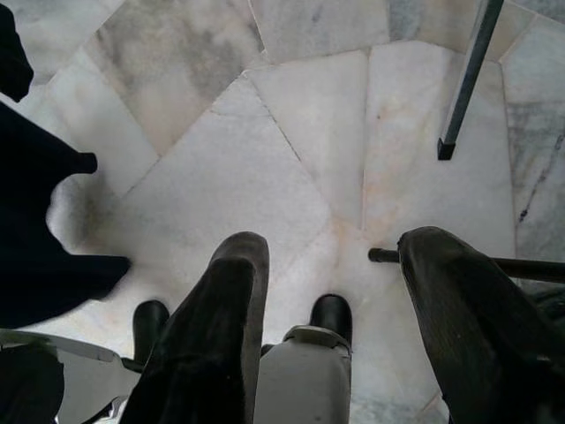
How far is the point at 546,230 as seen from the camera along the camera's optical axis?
59.3 cm

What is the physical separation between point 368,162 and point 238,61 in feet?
0.997

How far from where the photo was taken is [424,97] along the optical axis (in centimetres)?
61.8

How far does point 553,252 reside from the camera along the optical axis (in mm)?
589

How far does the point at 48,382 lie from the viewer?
0.325 metres

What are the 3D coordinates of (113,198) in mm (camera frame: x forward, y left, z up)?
(658, 322, 17)

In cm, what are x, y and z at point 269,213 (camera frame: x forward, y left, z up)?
(63.3, 2.7, -1.1)

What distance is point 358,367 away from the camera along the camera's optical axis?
606 mm

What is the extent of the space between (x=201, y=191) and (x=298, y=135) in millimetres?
203

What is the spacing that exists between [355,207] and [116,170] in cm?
44.7

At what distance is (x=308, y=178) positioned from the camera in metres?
0.629

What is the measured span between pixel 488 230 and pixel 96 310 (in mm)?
717

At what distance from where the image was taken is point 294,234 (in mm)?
628

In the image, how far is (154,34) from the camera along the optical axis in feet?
2.218

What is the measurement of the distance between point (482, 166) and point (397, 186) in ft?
0.486

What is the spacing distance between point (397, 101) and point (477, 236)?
271 millimetres

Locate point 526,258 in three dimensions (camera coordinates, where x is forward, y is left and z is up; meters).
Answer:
(0.591, -0.406, -0.086)

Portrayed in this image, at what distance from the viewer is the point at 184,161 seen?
65.0cm
